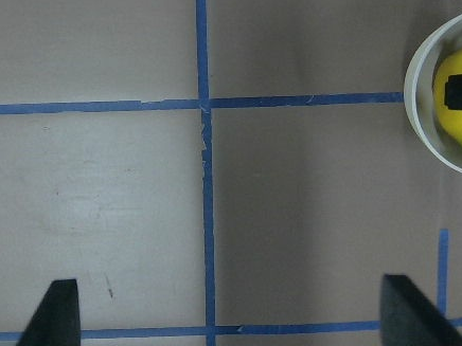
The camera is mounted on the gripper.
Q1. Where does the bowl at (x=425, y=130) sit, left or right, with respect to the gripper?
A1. That's right.

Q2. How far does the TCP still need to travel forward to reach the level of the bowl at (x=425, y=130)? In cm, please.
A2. 30.0 centimeters or so.

